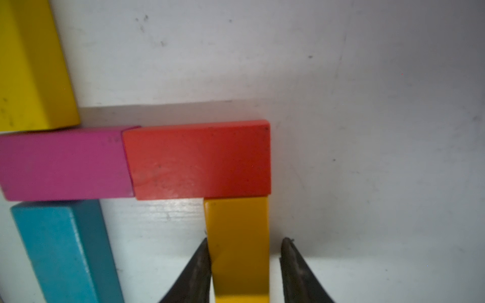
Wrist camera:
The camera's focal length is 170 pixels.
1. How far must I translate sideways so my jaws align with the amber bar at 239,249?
0.006 m left
